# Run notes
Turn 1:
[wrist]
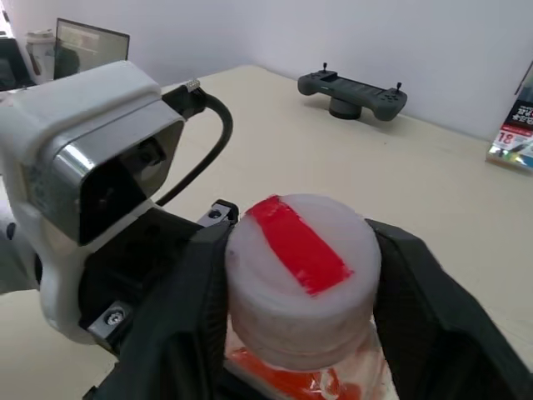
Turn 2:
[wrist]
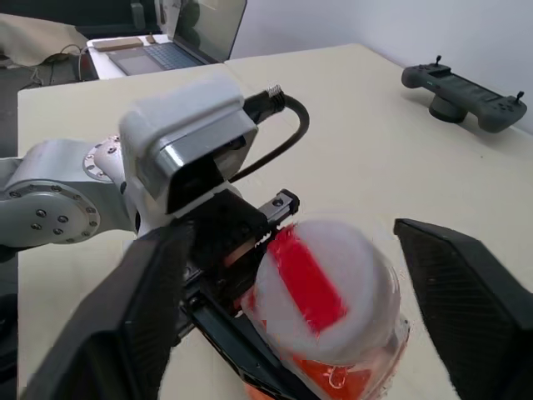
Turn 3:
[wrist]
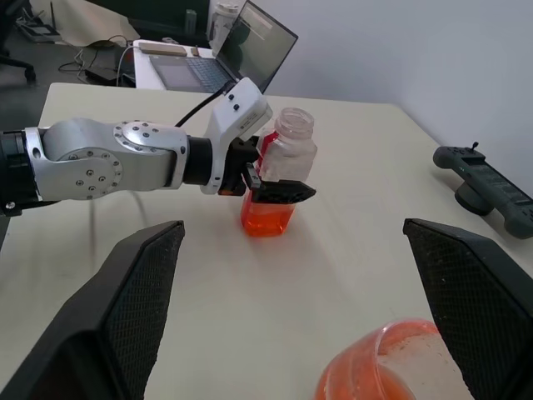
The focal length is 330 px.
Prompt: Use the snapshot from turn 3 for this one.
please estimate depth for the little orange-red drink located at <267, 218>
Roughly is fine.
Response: About 388 millimeters

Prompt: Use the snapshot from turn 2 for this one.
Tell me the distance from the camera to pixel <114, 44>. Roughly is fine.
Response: About 1125 millimeters

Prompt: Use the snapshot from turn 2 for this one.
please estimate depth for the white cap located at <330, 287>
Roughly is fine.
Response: About 98 millimeters

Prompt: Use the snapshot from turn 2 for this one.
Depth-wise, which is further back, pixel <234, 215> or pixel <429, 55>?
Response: Pixel <429, 55>

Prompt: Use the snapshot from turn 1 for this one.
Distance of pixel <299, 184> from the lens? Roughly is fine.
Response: About 446 millimeters

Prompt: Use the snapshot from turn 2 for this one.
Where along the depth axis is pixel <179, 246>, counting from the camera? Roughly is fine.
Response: About 87 millimeters

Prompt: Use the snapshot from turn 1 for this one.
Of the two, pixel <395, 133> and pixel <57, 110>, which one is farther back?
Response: Pixel <395, 133>

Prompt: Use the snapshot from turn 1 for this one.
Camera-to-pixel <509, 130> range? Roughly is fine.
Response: About 495 millimeters

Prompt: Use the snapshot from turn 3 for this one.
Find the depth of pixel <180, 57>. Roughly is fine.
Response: About 1112 millimeters

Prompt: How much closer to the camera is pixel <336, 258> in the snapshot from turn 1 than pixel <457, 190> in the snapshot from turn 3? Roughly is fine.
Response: 503 millimeters

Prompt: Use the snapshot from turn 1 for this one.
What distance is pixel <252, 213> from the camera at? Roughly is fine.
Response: About 90 millimeters

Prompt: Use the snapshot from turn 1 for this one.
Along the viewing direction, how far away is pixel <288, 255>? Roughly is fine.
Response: About 79 millimeters

